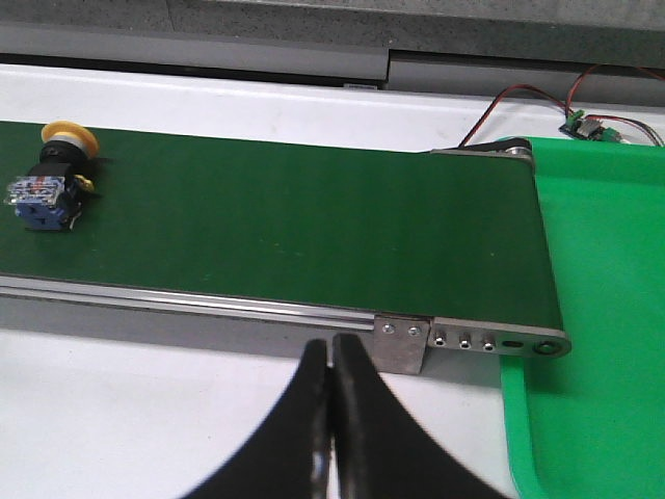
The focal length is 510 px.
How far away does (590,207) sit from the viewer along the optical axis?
0.45 meters

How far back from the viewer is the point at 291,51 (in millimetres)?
550

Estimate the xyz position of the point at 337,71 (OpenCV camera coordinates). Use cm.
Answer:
(0.9, -18.2, 56.4)

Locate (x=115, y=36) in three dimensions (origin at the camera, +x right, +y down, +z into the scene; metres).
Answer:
(-0.228, -0.214, 0.551)

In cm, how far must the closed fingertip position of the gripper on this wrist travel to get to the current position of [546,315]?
22.1

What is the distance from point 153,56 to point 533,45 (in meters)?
0.40

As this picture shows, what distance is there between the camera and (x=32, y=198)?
32.8 centimetres

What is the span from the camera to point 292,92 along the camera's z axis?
0.56m

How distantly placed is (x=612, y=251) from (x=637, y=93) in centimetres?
21.9

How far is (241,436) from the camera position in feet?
1.07

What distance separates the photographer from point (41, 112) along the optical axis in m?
0.54

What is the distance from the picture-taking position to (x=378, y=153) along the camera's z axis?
0.40 meters

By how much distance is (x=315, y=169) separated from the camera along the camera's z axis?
383 millimetres

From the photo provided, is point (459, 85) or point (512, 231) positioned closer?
point (512, 231)

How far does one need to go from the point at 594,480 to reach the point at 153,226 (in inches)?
12.48

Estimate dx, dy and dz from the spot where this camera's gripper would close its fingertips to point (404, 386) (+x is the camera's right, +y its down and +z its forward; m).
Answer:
(0.048, 0.069, 0.231)

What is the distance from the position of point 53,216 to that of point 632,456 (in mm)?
391

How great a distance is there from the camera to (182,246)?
1.104 feet

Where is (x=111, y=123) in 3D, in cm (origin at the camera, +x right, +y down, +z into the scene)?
(-22.5, -11.8, 53.2)

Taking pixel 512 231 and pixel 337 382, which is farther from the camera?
pixel 512 231

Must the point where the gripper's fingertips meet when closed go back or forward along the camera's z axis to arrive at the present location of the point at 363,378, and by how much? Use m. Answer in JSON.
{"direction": "back", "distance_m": 0.025}

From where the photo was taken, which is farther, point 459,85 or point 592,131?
point 459,85

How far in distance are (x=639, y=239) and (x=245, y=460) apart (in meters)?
0.44

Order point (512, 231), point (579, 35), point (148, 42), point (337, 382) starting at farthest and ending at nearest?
point (148, 42), point (579, 35), point (512, 231), point (337, 382)

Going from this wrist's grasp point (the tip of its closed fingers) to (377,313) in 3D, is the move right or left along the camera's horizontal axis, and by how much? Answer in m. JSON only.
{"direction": "right", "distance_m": 0.026}

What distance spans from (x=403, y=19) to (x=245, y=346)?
33.6 cm

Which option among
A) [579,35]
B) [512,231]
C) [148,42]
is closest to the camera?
[512,231]
